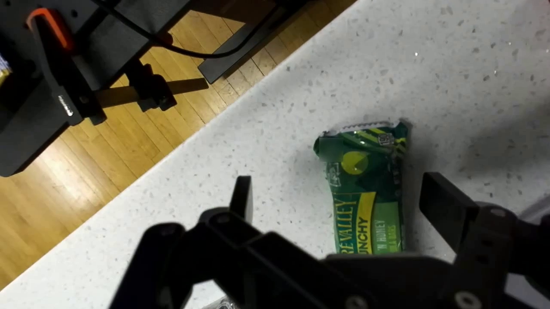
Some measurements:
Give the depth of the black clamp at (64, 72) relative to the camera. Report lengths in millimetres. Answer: 279 millimetres
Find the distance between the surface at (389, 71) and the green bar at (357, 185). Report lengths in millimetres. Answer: 66 millimetres
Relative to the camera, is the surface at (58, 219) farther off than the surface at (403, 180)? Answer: yep
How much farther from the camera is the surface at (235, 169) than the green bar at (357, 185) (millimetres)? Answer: 40 millimetres
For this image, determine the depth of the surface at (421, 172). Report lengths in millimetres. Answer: 187 millimetres
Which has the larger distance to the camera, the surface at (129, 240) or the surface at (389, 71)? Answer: the surface at (129, 240)
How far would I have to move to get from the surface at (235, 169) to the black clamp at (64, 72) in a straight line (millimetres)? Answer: 191 millimetres
